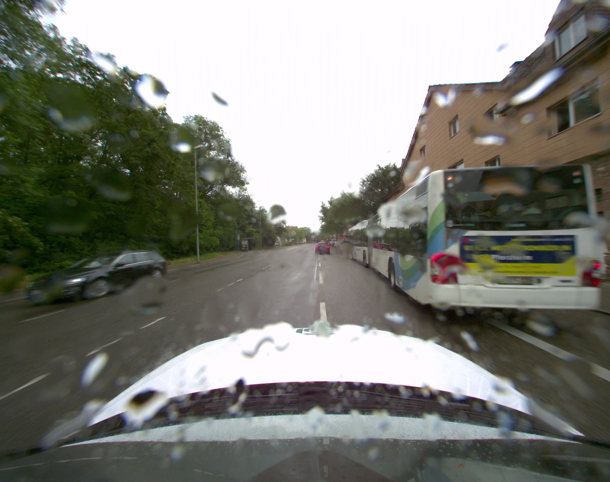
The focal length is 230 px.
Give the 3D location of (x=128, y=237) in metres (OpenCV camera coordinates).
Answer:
(-14.52, -0.25, 19.69)

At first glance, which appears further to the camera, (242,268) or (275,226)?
(275,226)

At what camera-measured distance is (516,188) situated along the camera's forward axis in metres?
3.74

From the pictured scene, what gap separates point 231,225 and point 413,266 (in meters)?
32.7

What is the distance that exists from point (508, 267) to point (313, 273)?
301 inches

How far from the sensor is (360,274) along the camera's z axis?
34.0ft

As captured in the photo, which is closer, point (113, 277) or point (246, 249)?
point (113, 277)

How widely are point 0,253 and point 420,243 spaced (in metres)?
16.7

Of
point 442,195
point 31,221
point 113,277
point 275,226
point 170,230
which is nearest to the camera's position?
point 442,195

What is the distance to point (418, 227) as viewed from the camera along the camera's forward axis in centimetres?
402

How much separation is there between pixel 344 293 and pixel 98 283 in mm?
7973

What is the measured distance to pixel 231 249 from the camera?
4927 centimetres

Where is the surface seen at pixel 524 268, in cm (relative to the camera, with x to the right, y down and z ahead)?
(352, 43, 364)

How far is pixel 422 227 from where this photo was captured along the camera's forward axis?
13.3 feet

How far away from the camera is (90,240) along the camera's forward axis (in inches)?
602

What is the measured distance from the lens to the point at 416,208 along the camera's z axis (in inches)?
158

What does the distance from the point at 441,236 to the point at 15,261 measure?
21.4 meters

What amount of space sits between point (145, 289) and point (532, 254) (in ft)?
33.3

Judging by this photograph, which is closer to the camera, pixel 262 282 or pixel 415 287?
pixel 415 287

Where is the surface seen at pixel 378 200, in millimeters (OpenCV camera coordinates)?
(8748, -4743, 27504)

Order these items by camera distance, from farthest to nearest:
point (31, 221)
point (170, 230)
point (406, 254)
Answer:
1. point (170, 230)
2. point (31, 221)
3. point (406, 254)

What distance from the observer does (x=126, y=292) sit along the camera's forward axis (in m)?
7.56

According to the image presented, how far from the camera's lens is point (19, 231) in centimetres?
1153
